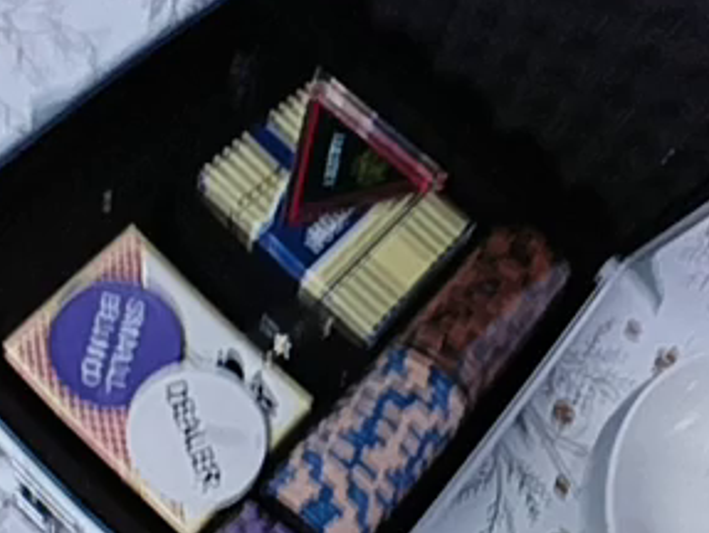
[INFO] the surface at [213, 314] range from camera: 29.4 cm
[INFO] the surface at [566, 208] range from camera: 32.4 cm
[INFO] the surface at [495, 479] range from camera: 31.9 cm
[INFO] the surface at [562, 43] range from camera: 26.1 cm
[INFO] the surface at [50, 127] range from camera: 29.6 cm
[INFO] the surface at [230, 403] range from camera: 27.7 cm
